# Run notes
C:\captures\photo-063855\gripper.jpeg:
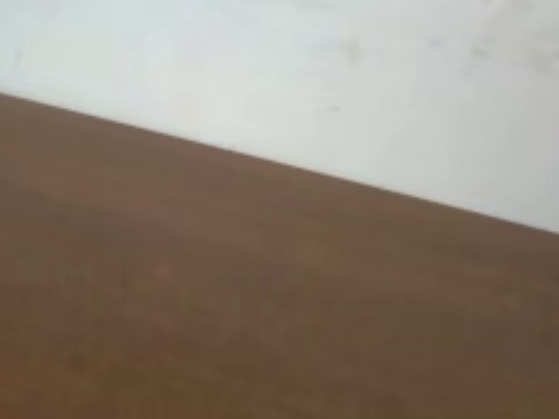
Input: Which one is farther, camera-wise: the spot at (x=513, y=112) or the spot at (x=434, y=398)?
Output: Of the spot at (x=513, y=112) and the spot at (x=434, y=398), the more distant from the viewpoint is the spot at (x=513, y=112).
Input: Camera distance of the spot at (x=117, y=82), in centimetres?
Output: The camera is separated from the spot at (x=117, y=82) by 65 cm.
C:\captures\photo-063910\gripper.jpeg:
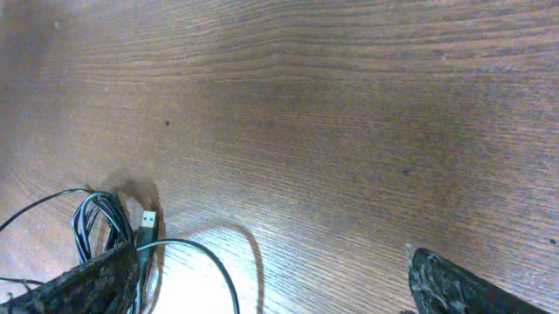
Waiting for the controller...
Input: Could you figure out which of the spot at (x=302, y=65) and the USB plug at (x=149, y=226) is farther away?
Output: In terms of distance to the camera, between the spot at (x=302, y=65) and the USB plug at (x=149, y=226) the larger belongs to the USB plug at (x=149, y=226).
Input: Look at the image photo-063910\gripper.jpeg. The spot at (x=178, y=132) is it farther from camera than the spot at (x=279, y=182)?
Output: yes
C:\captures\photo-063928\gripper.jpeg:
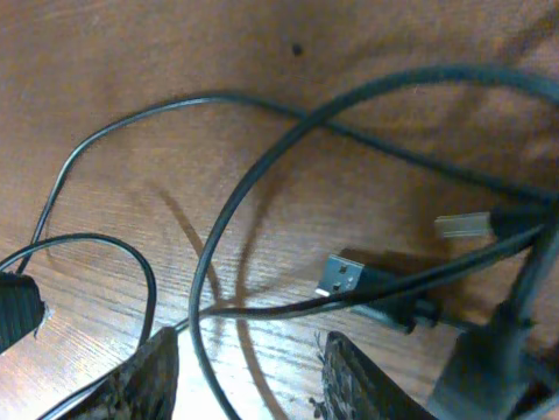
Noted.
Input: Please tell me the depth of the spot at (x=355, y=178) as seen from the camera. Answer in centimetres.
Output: From the lens, the spot at (x=355, y=178) is about 12 cm away.
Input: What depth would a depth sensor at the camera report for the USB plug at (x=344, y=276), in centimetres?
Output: Along the camera's viewing axis, the USB plug at (x=344, y=276) is 12 cm out.
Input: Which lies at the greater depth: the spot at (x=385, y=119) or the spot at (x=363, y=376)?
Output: Looking at the spot at (x=385, y=119) and the spot at (x=363, y=376), the one further back is the spot at (x=385, y=119).
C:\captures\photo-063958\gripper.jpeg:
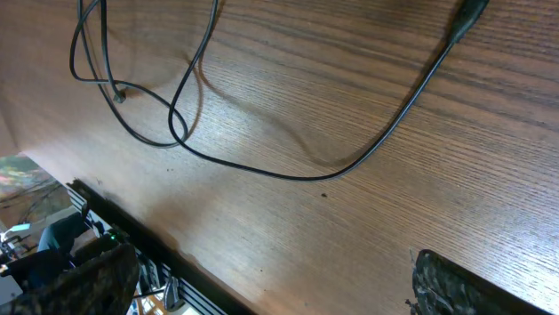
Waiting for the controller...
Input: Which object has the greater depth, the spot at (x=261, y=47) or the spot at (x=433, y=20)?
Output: In terms of distance to the camera, between the spot at (x=261, y=47) and the spot at (x=433, y=20) the larger belongs to the spot at (x=261, y=47).
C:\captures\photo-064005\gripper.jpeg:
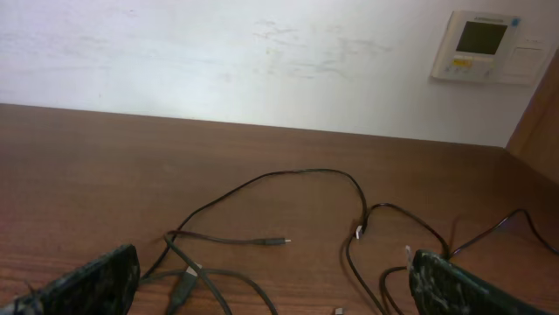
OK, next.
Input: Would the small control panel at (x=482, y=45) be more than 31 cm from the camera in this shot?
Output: yes
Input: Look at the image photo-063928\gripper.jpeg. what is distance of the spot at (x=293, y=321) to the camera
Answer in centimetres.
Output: The spot at (x=293, y=321) is at a depth of 13 cm.
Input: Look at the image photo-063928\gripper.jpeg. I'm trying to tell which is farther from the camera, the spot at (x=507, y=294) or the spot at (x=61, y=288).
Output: Comparing the spot at (x=61, y=288) and the spot at (x=507, y=294), the more distant object is the spot at (x=61, y=288).
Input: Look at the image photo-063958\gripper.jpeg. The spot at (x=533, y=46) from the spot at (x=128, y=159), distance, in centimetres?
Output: As the crow flies, the spot at (x=533, y=46) to the spot at (x=128, y=159) is 44 cm.
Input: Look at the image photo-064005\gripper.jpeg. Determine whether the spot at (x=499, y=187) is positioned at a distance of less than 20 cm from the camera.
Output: no
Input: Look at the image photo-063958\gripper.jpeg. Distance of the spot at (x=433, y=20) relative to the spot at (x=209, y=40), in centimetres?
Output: The spot at (x=209, y=40) and the spot at (x=433, y=20) are 17 cm apart.
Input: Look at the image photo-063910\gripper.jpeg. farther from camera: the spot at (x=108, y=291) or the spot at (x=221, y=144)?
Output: Of the spot at (x=108, y=291) and the spot at (x=221, y=144), the camera is farther from the spot at (x=221, y=144).
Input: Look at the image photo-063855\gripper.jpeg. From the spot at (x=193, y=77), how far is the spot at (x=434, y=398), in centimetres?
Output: Measured point to point, the spot at (x=193, y=77) and the spot at (x=434, y=398) are 33 cm apart.
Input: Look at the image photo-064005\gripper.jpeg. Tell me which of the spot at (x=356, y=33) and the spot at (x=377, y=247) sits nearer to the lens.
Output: Between the spot at (x=356, y=33) and the spot at (x=377, y=247), the one more in the foreground is the spot at (x=377, y=247).
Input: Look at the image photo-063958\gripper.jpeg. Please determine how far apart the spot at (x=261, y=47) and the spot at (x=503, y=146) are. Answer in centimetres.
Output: The real-world distance between the spot at (x=261, y=47) and the spot at (x=503, y=146) is approximately 16 cm.
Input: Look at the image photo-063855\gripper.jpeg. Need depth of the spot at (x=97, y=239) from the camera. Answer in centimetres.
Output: The estimated depth of the spot at (x=97, y=239) from the camera is 48 cm.
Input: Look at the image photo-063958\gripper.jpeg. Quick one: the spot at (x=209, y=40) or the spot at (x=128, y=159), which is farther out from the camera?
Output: Of the spot at (x=128, y=159) and the spot at (x=209, y=40), the one sitting further away is the spot at (x=128, y=159).
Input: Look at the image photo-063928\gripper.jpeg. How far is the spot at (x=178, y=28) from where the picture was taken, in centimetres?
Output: Along the camera's viewing axis, the spot at (x=178, y=28) is 16 cm out.
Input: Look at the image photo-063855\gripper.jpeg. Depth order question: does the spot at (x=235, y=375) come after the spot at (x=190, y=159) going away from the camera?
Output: no
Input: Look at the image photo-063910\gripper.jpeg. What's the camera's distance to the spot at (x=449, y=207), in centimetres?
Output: The camera sees the spot at (x=449, y=207) at a depth of 12 cm.
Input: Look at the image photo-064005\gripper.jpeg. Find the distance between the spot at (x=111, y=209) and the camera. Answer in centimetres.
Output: From the look of it, the spot at (x=111, y=209) is 35 cm from the camera.
